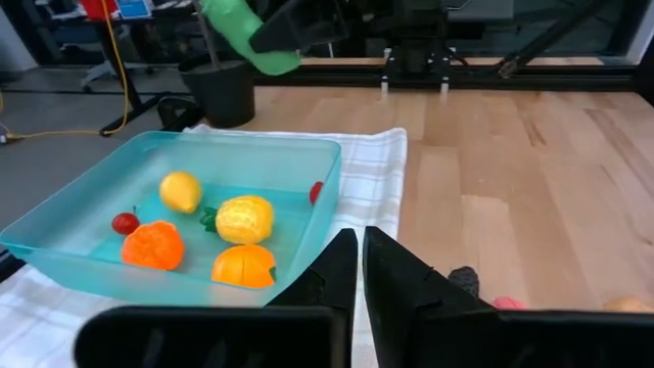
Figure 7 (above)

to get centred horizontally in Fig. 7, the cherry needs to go right.
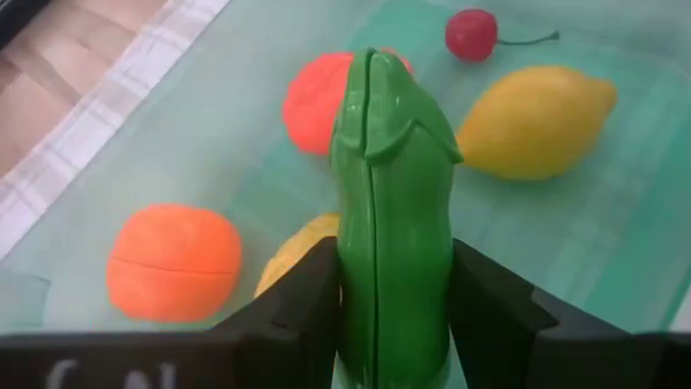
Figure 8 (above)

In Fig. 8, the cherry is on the right.
